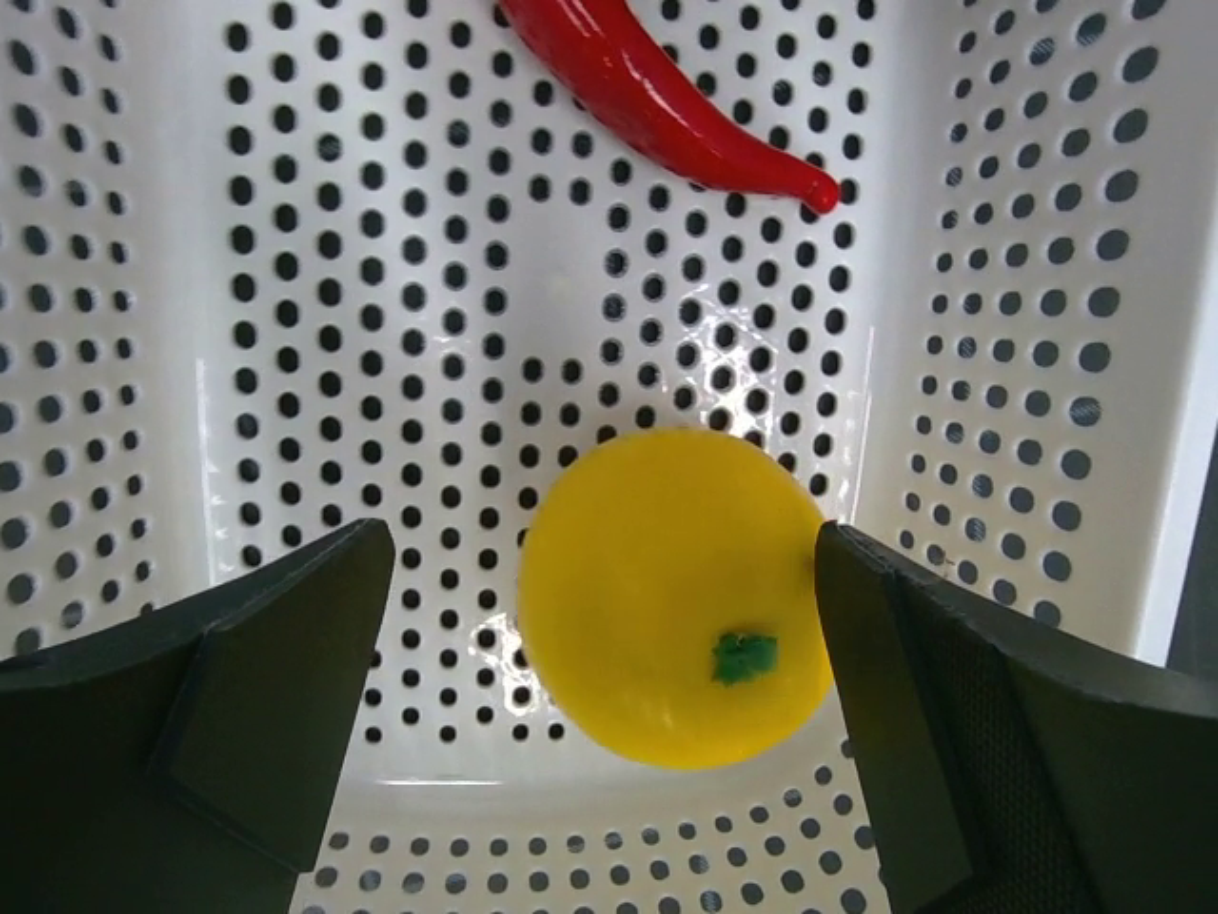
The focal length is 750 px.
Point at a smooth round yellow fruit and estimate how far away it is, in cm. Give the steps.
Location: (670, 543)
Endpoints: (663, 431), (680, 767)
Span in pixels = √((680 − 663)² + (767 − 431)²) = 336 px
True span ≈ 7.0 cm
Depth = focal length × true span ÷ span in pixels = 750 × 7.0 ÷ 336 = 15.6 cm
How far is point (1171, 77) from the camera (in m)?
0.141
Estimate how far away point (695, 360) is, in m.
0.213
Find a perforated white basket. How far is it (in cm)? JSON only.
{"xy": [332, 267], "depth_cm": 19.2}
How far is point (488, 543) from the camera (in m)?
0.213
